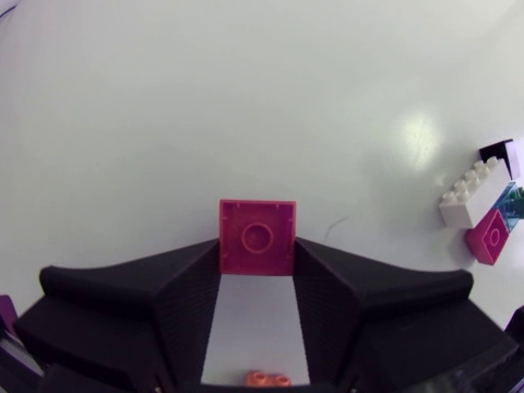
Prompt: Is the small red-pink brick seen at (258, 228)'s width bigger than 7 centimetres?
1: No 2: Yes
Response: 1

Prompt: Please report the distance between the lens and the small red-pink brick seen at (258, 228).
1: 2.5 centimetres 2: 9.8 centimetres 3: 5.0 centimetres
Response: 2

